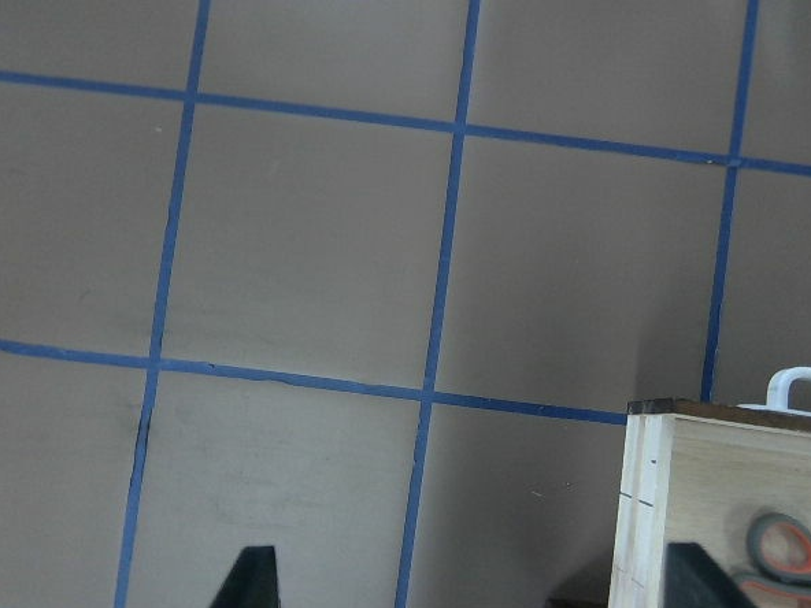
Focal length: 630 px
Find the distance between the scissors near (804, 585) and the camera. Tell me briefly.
Close to 0.425 meters.
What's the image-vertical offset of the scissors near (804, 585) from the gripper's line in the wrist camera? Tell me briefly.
0.141 meters down in the tool frame.
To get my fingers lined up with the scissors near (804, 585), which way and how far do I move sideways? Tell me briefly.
Best guess: 0.248 meters to the right.
